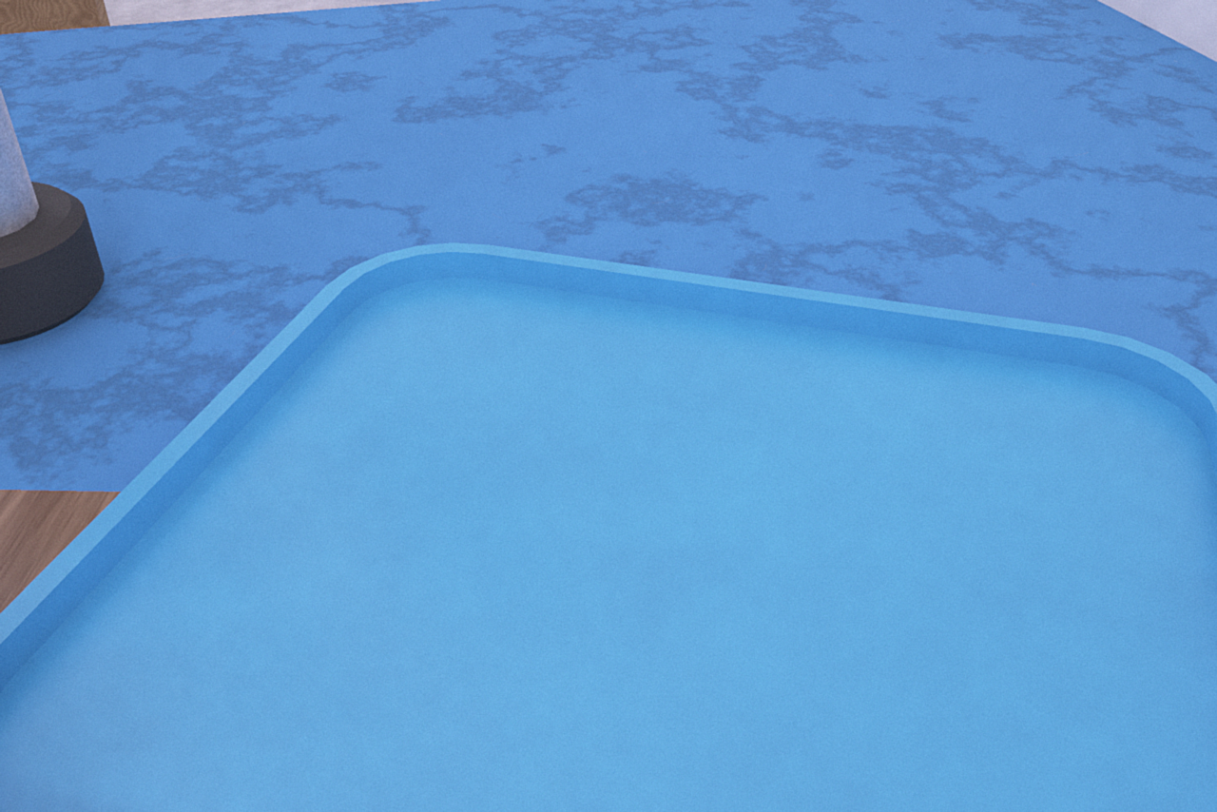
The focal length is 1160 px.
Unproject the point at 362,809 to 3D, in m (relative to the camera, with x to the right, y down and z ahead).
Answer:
(-0.054, 0.089, 0.255)

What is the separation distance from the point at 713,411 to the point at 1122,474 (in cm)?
12.5

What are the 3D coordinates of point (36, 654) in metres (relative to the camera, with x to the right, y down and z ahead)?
(-0.145, 0.063, 0.293)

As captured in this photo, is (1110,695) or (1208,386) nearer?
(1110,695)

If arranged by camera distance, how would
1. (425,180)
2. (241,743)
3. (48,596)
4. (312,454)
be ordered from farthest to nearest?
(425,180) → (312,454) → (48,596) → (241,743)

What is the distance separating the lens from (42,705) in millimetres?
280

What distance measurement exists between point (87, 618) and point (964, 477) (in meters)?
0.250

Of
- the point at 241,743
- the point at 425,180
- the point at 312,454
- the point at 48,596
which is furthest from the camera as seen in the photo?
the point at 425,180

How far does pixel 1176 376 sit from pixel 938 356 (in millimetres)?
74

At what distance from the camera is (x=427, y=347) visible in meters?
0.408

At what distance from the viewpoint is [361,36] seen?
0.692 m

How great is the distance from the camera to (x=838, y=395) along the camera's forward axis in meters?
0.382

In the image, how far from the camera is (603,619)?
0.988 feet

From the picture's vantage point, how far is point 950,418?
0.371 meters

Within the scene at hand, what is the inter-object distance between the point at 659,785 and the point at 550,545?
0.084 m

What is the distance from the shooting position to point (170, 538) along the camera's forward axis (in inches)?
12.91

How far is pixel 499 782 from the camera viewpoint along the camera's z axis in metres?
0.261

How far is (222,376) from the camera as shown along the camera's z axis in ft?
1.313

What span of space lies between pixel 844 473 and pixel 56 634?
0.223 meters

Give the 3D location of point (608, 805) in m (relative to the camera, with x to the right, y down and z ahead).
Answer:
(0.000, 0.088, 0.256)

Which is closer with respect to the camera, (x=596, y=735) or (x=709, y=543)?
(x=596, y=735)

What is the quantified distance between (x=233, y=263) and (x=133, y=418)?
0.345 ft
